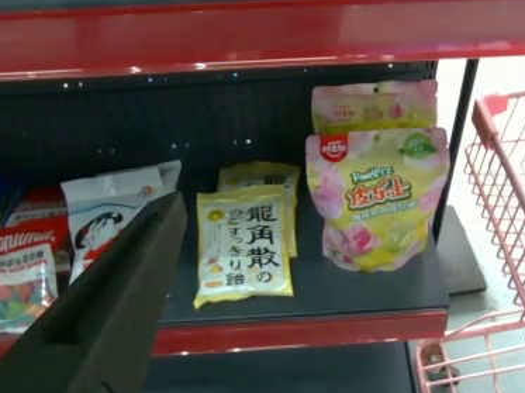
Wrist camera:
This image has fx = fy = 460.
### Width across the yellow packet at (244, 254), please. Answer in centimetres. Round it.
It measures about 12 cm.

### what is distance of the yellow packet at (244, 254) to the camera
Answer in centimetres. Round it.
That's 64 cm.

